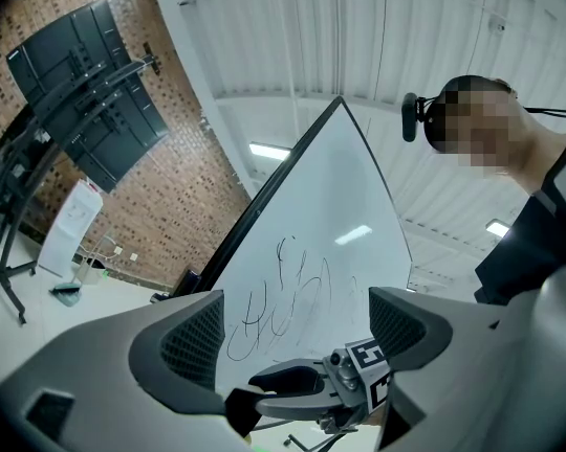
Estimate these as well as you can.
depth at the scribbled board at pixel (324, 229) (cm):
33.0
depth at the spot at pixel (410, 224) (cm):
230.8
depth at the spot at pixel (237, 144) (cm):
269.3
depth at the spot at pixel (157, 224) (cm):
193.5
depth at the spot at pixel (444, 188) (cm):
140.0
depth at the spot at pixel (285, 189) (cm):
26.6
